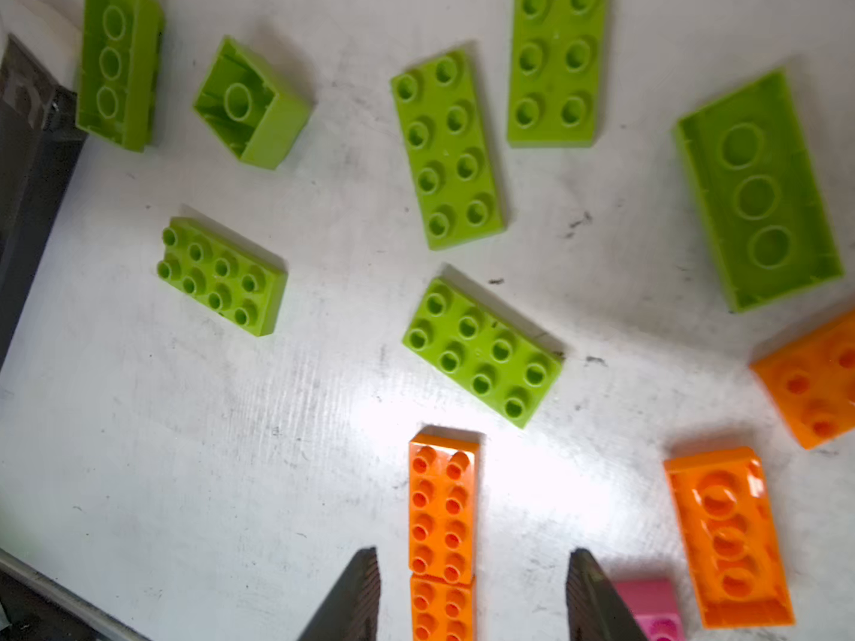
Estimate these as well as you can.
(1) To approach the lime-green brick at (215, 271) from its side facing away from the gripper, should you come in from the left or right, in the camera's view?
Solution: Left
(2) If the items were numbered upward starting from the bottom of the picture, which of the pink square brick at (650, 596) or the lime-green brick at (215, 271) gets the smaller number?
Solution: The pink square brick
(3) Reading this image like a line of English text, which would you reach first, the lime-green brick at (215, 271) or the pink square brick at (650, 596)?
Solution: The lime-green brick
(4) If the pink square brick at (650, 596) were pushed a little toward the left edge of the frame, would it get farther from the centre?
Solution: No
